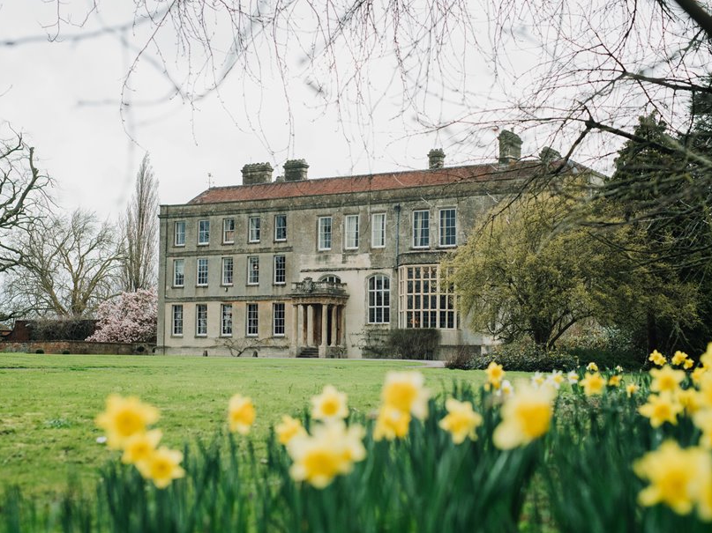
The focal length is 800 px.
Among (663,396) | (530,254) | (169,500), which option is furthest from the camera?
(530,254)

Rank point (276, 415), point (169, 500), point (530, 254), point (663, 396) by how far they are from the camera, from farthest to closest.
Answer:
point (530, 254) > point (276, 415) > point (663, 396) > point (169, 500)

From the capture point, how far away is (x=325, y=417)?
2390mm

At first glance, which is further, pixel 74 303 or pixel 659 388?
pixel 74 303

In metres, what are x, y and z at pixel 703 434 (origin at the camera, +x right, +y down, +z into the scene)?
(1.28, 0.62, 2.94)

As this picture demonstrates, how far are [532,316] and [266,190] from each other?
23.4 m

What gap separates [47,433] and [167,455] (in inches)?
173

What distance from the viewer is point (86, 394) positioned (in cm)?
1013

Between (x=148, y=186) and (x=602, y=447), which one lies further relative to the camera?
(x=148, y=186)

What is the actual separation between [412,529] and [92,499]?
148 cm

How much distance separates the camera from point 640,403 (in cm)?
518

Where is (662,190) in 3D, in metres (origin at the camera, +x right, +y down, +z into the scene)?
(3.08, -0.76, 8.03)

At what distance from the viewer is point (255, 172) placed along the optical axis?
4485 centimetres

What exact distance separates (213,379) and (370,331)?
2336cm

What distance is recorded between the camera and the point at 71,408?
26.8 feet

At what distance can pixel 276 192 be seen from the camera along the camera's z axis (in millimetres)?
41891

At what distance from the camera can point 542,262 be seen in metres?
21.1

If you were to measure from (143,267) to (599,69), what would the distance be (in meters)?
48.1

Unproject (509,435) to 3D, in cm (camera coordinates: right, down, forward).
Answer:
(33, 36, 171)

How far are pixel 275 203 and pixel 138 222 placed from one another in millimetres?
11840

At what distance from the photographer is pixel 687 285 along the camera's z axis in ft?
64.1

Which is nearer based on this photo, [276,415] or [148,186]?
[276,415]

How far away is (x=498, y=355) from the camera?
69.9ft
